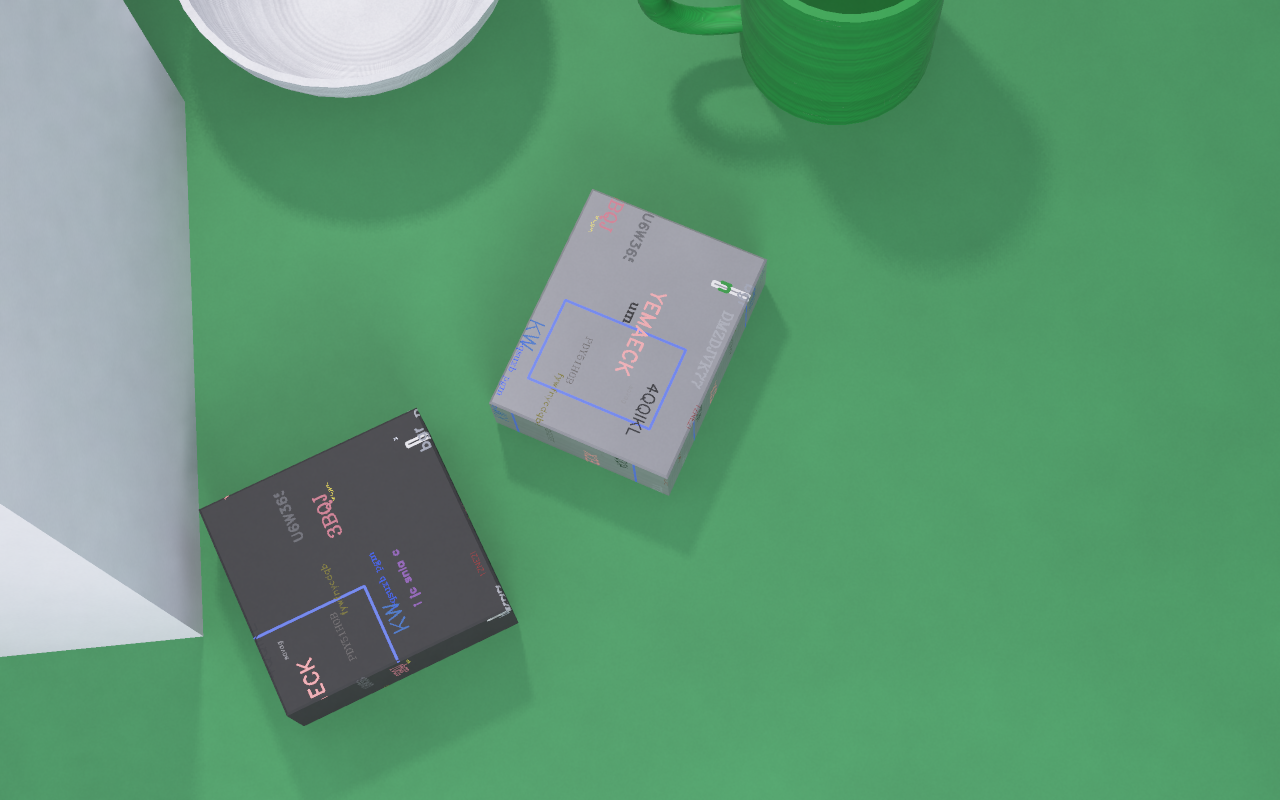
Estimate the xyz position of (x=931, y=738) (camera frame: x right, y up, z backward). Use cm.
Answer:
(9.7, -11.3, -66.2)

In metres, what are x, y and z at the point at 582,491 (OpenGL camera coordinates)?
(-0.020, -0.032, -0.690)

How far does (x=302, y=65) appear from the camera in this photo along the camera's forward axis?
2.381ft

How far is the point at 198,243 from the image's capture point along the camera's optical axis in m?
0.72

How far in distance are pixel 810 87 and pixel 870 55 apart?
0.03 meters

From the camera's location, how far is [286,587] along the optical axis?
0.65 m

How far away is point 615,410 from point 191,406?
0.497ft

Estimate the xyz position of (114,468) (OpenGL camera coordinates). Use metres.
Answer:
(-0.156, -0.020, -0.591)

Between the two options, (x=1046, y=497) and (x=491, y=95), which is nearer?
(x=1046, y=497)

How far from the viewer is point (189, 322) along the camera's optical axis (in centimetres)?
70.7

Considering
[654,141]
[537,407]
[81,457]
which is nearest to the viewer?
[81,457]

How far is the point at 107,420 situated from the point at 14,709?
0.468 ft

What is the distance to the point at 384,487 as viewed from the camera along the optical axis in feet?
2.17

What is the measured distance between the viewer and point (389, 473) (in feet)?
2.17

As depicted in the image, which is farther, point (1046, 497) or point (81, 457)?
point (1046, 497)

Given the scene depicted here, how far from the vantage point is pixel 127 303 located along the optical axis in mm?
625

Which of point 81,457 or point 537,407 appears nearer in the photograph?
point 81,457

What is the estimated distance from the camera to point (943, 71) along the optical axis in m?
0.73

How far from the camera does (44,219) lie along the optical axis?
0.55 meters

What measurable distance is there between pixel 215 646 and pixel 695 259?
0.21m

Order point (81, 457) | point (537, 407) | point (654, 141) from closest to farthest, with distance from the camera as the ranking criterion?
1. point (81, 457)
2. point (537, 407)
3. point (654, 141)

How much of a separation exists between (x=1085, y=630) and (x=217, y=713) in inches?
11.60

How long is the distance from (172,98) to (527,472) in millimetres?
188
